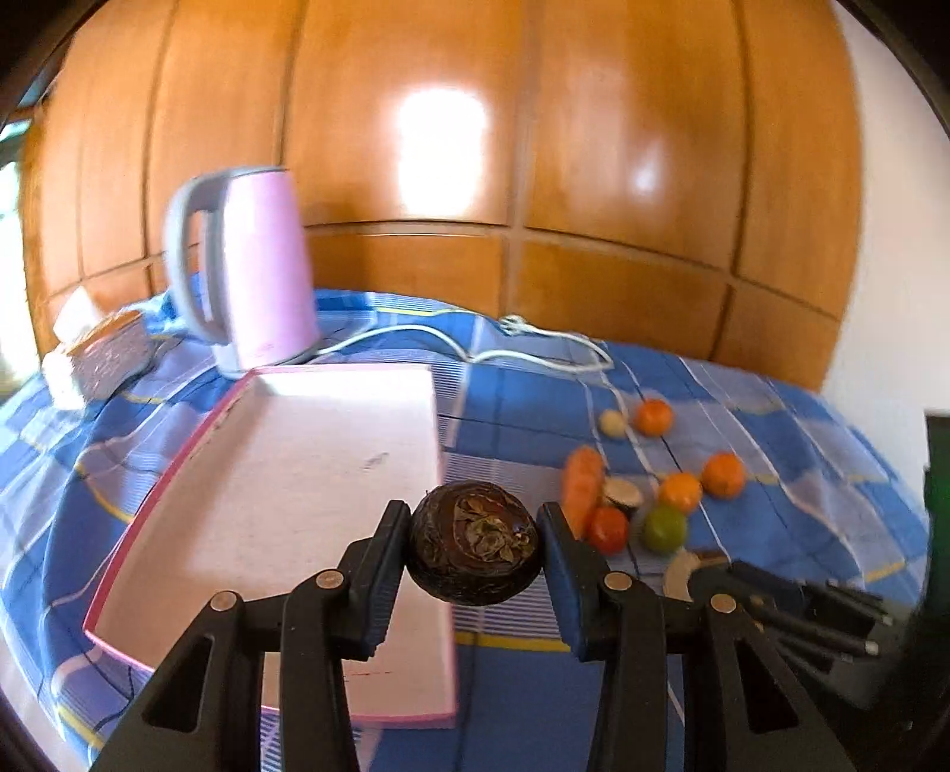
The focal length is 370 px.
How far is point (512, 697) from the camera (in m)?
0.13
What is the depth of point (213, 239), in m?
0.28
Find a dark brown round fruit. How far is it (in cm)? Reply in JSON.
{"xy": [474, 544], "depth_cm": 9.6}
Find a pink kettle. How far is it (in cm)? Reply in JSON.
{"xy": [256, 267], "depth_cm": 31.6}
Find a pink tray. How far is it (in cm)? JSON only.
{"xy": [285, 505], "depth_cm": 21.3}
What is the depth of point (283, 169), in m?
0.30
